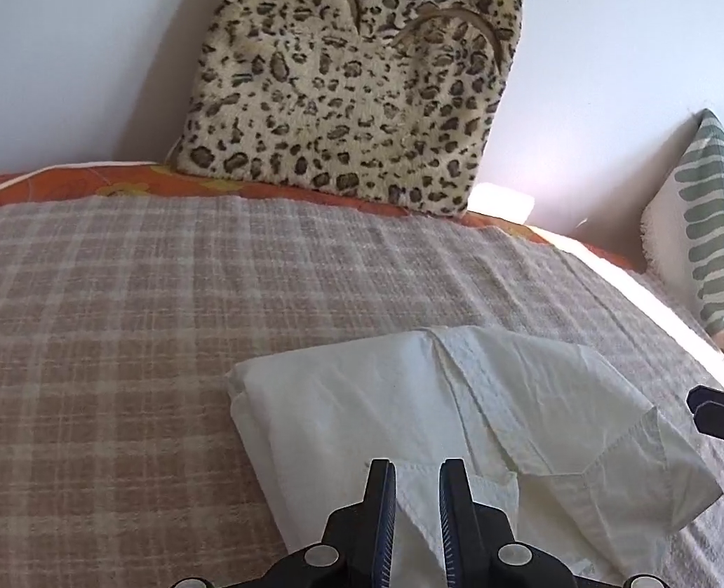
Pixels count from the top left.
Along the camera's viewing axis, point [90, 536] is 0.140 m out.
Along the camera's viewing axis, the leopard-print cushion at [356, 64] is 0.435 m out.
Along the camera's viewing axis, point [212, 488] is 0.180 m out.
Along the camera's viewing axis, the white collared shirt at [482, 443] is 0.206 m out.
